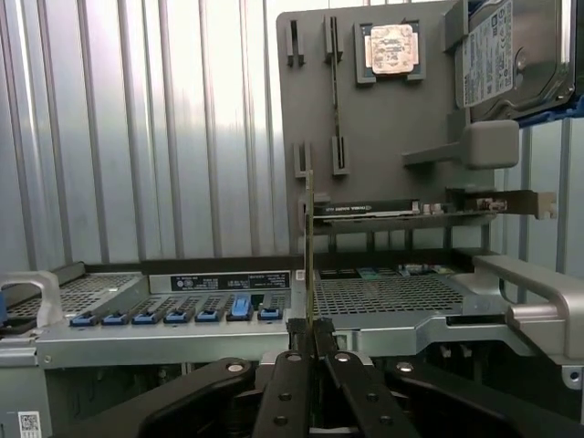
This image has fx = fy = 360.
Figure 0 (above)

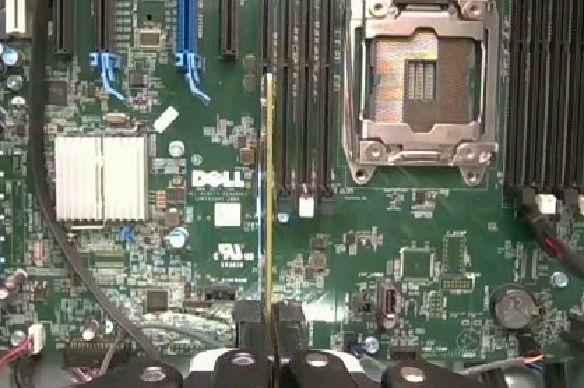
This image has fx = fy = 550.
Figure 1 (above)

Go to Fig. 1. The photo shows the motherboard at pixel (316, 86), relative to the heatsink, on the right.
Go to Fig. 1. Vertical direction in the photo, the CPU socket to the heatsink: down.
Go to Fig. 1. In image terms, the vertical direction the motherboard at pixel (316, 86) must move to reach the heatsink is down.
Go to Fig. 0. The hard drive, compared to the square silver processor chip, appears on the right side in the image.
